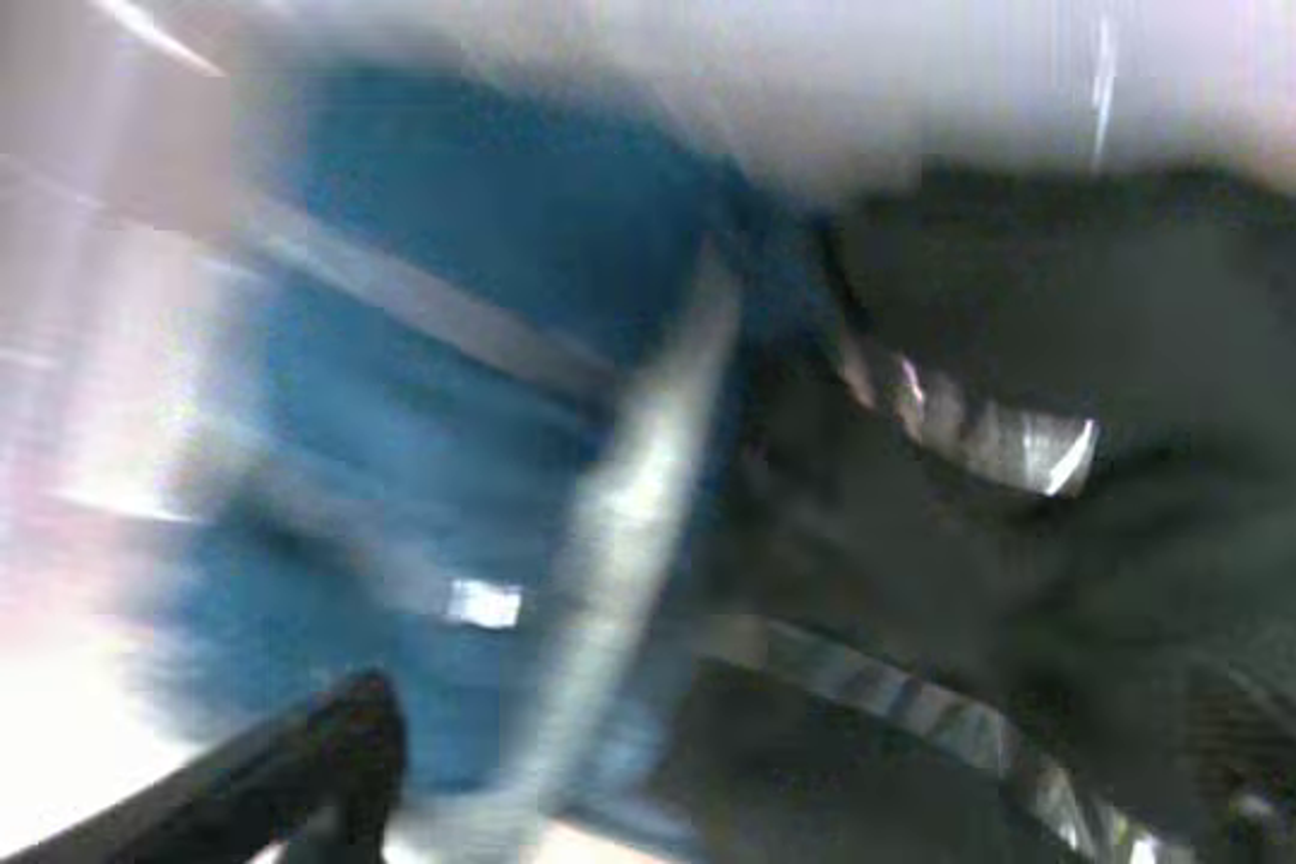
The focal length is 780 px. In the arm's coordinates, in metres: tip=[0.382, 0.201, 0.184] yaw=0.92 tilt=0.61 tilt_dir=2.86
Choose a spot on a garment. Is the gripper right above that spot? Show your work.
Garment: pixel (1182, 308)
Going straight down, the gripper lands at: (861, 627)
Error right in the image ≈ 0.073 m
Error up in the image ≈ 0.072 m
Image right, in the arm's axes = (cos(yaw), sin(yaw)) = (cos(0.92), sin(0.92)) = (0.606, 0.796)
Image up, in the arm's axes = (-sin(yaw), cos(yaw)) = (-0.796, 0.606)
Move = error right × image right + error up × image up = 0.073 × (0.606, 0.796) + 0.072 × (-0.796, 0.606) = (-0.013, 0.102) m
Goal = tip + move = (0.382, 0.201) + (-0.013, 0.102) = (0.369, 0.303) m
Distance to move = √((-0.013)² + 0.102²) = 0.103 m
Lined up (within 0.02 m)? 0.103 ≥ 0.02, so no
